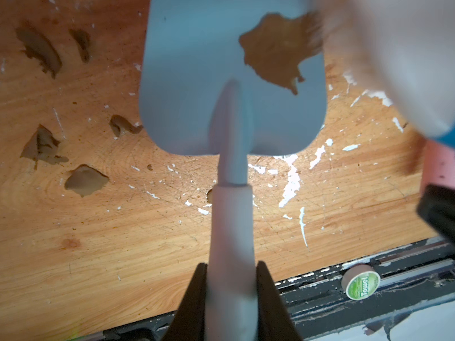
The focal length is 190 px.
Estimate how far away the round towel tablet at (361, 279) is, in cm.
23.1
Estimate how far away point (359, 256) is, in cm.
23.0
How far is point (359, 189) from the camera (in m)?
0.20
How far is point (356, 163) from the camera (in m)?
0.18
